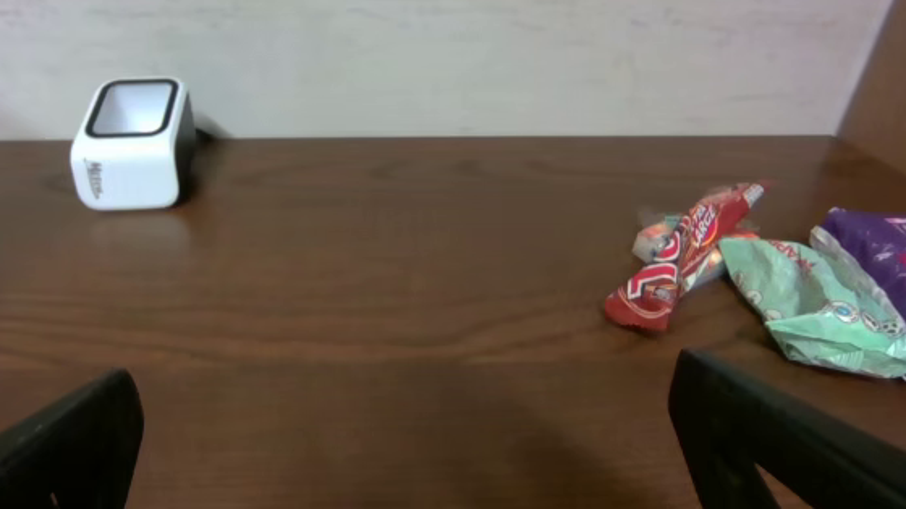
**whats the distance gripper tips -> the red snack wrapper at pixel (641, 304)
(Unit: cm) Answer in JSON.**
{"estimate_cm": 28.6}

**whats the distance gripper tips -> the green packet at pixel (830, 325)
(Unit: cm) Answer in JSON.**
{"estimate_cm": 32.1}

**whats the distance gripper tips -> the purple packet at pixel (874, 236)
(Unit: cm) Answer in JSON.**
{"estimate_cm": 41.7}

